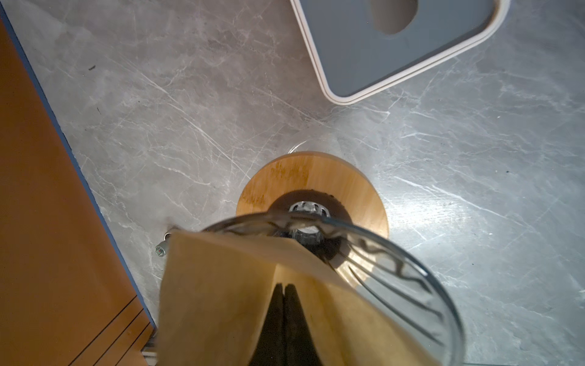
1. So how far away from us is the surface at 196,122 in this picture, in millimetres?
Maybe 254 mm.
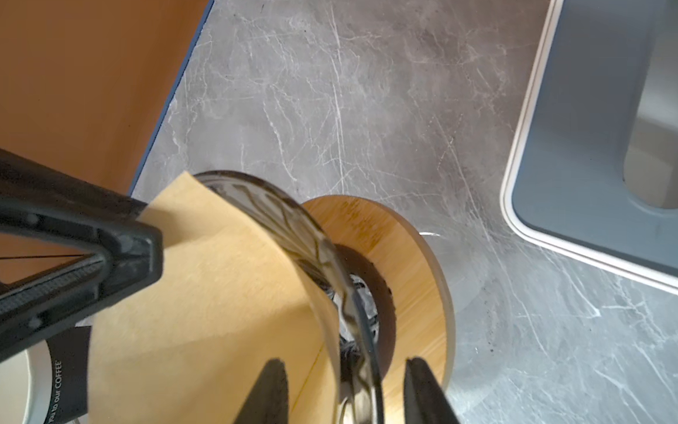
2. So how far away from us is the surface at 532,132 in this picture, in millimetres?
Maybe 190 mm.
